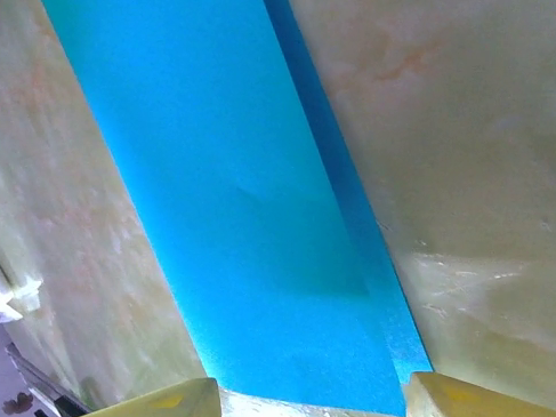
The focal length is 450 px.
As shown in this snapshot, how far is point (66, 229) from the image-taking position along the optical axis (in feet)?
0.805

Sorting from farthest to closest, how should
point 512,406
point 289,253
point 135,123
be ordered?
point 135,123 → point 289,253 → point 512,406

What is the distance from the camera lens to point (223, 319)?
0.532 feet

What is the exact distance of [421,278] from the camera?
9.4 cm

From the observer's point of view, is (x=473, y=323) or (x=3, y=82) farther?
(x=3, y=82)

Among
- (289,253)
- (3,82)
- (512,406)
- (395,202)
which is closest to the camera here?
(512,406)

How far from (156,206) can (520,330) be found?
0.121 m

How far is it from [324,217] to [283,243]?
1.9cm

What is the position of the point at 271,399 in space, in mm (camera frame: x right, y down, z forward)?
(-3, 72, 166)

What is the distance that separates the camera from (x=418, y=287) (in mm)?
96

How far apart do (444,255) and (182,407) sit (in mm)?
58

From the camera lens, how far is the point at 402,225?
93 millimetres

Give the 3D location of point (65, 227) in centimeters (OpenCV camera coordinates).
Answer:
(-11.4, 1.1, 24.6)

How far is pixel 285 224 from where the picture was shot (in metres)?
0.117

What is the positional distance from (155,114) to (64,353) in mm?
335

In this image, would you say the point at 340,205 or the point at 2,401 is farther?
the point at 2,401

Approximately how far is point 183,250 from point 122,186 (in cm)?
3.9

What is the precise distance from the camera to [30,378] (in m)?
0.628

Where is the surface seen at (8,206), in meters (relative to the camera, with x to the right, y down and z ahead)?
(-0.182, -0.001, 0.309)

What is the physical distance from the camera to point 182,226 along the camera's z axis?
15.4 cm

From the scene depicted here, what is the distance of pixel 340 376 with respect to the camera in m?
0.128

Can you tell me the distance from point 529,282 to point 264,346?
9.5 cm

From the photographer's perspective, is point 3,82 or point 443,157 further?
point 3,82
